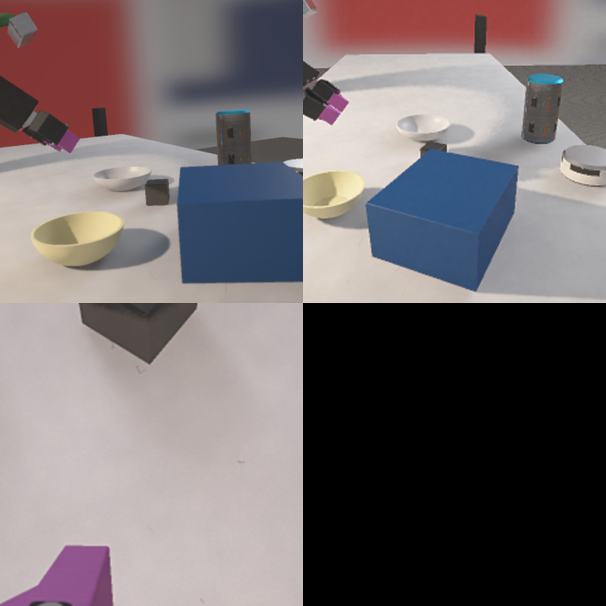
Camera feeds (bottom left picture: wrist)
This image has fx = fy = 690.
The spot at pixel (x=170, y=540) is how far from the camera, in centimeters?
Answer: 24.3cm
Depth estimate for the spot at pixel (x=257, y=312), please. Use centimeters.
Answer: 28.1cm
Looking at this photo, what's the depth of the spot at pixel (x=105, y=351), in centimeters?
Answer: 27.4cm
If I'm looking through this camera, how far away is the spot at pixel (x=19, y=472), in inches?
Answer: 10.0in
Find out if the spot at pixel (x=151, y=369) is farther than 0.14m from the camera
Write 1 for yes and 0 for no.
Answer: 1
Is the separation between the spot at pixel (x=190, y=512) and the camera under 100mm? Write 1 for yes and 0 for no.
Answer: 0
